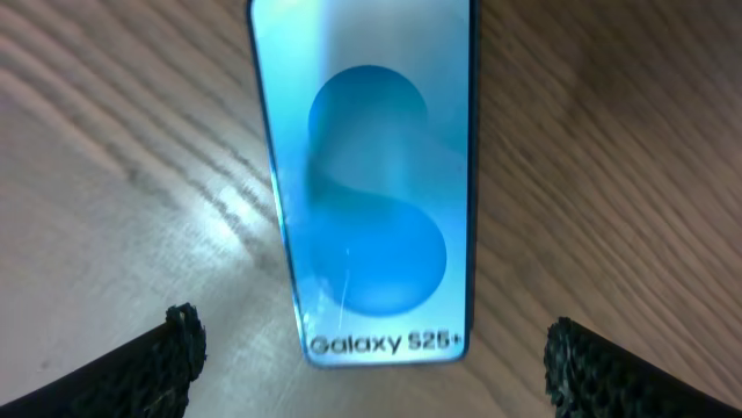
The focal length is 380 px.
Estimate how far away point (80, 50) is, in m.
0.135
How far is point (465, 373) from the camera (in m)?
0.187
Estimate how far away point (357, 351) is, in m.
0.172
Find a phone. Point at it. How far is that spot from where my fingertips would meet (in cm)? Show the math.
Where the fingertips would meet: pixel (370, 343), depth ≈ 9.5 cm
Phone: pixel (366, 63), depth ≈ 12.8 cm
Forward = object depth − fingertip depth = 12.8 − 9.5 = 3.3 cm
Right of the fingertips ≈ -0.1 cm
Down from the fingertips ≈ -8.3 cm
Total distance = √(forward² + right² + down²) = √(3.3² + (-0.1)² + (-8.3)²) = 8.9 cm
